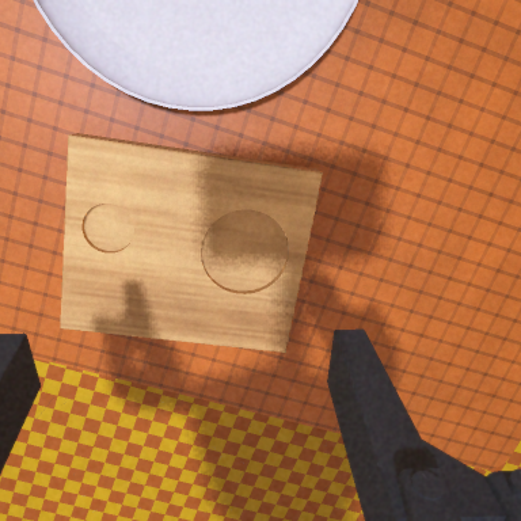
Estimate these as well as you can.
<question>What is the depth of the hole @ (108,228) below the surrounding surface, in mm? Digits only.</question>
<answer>3</answer>
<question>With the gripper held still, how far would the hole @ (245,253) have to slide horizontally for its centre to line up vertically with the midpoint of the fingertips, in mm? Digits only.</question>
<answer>23</answer>
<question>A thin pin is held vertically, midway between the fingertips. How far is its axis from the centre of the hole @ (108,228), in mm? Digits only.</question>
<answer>36</answer>
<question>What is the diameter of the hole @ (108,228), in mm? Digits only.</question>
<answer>22</answer>
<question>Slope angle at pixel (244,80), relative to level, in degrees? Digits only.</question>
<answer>21</answer>
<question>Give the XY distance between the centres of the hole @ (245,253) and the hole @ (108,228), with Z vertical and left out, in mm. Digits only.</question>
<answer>59</answer>
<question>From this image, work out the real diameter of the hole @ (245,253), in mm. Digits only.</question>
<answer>38</answer>
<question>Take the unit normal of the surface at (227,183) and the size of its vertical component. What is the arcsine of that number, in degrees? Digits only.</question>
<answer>90</answer>
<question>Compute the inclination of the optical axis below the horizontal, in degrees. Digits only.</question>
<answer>71</answer>
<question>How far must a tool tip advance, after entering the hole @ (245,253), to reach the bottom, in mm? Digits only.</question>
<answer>4</answer>
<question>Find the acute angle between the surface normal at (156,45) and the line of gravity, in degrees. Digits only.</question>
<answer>0</answer>
